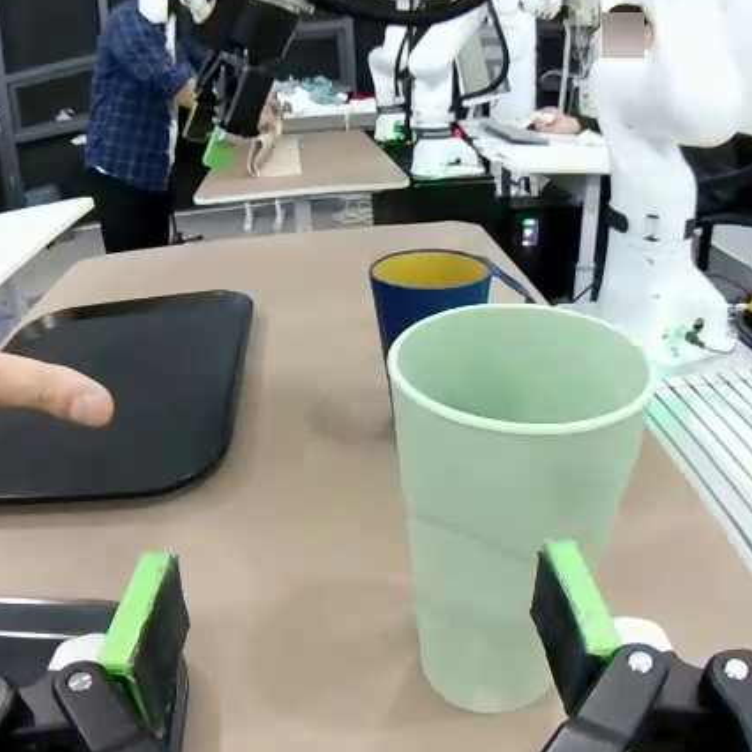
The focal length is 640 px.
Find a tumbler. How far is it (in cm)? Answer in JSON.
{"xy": [518, 495], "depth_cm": 18.2}
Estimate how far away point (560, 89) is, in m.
4.233
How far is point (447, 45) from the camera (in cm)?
165.0
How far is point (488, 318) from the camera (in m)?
0.238
